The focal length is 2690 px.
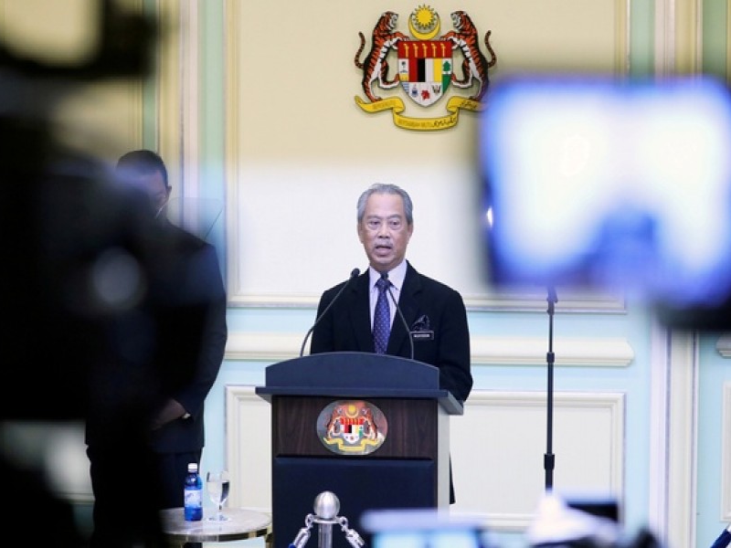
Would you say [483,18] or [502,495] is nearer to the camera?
[483,18]

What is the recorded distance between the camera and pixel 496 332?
11.2m

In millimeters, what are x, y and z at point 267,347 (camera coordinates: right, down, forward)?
(-412, 309, 11283)

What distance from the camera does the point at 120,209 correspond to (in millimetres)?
368

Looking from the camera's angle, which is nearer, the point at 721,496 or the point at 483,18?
the point at 483,18

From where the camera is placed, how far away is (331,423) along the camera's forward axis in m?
6.48

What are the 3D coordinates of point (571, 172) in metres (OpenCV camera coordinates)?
(0.04, -0.02, 0.53)

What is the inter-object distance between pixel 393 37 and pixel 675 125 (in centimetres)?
1084

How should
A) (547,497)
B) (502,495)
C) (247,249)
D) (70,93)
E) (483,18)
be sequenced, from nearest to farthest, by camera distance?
(70,93) < (247,249) < (547,497) < (483,18) < (502,495)

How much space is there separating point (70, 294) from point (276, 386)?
6.19 m

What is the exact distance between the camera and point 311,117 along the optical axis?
11157 mm

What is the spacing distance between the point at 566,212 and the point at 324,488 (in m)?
5.88

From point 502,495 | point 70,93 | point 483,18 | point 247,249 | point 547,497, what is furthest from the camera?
point 502,495

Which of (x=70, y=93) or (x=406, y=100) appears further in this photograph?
(x=406, y=100)

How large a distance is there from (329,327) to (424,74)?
188 inches

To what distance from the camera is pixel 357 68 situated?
11.3 metres

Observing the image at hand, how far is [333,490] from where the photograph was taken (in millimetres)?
6360

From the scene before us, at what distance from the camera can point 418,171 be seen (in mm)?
11968

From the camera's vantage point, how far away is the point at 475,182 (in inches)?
20.9

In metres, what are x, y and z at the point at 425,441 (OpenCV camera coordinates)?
(0.14, 0.40, 6.41)

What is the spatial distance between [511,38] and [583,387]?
10402mm

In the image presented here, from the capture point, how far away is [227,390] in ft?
37.1
